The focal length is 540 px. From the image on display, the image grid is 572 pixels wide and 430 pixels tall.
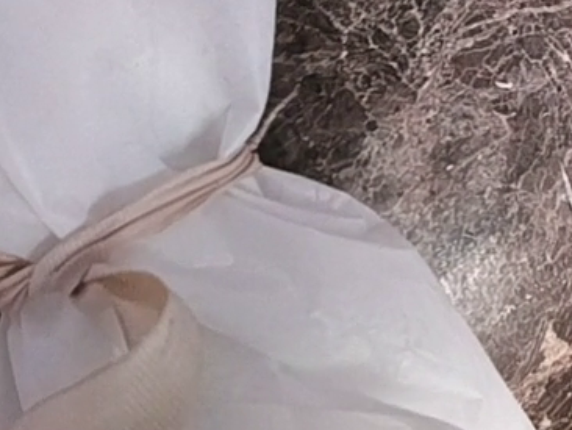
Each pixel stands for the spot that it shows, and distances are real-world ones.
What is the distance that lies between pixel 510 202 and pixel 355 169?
0.06 meters

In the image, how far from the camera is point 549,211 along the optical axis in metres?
0.17

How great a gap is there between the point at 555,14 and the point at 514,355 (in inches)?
4.70

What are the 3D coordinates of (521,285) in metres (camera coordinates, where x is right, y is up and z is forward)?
(0.078, -0.022, 0.165)

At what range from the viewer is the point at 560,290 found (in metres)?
0.17

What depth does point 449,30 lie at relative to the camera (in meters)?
0.15

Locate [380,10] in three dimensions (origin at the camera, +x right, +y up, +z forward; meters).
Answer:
(0.028, 0.060, 0.149)

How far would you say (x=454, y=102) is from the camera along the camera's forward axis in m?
0.16

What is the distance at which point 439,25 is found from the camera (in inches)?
6.04

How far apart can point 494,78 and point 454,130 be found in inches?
0.94

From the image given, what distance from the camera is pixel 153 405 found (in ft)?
0.23

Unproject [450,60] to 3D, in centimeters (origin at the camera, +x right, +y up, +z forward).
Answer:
(5.0, 4.8, 15.5)

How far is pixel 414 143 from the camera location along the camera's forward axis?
0.502 ft

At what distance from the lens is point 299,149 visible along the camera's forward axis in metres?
0.14

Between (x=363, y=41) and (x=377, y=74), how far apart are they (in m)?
0.01

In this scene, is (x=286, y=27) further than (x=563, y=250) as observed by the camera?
No

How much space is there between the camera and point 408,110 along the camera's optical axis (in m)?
0.15

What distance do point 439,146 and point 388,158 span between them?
1.8 centimetres

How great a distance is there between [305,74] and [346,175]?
0.03m
